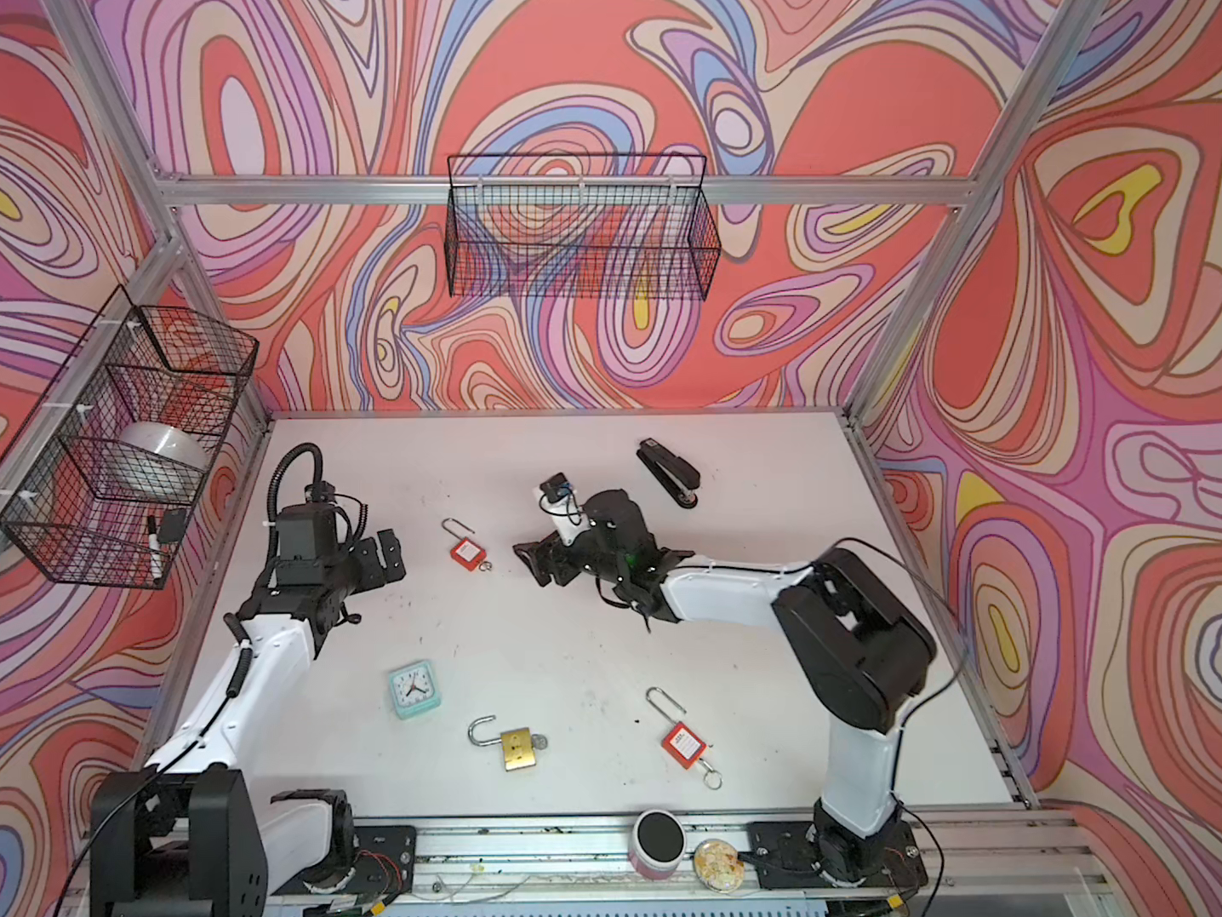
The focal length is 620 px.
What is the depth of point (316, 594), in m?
0.620
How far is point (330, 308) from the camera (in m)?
1.095
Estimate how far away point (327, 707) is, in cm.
84.7
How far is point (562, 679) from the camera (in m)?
0.903
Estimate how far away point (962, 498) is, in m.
0.997
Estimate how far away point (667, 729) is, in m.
0.847
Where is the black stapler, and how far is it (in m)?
(681, 479), 1.081 m
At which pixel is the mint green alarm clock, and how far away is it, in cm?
(415, 693), 85.5 cm
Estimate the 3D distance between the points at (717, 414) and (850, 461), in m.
0.261
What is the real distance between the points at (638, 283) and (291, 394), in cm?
70.2
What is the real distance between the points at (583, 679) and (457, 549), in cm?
28.6
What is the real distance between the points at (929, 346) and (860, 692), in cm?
81.0
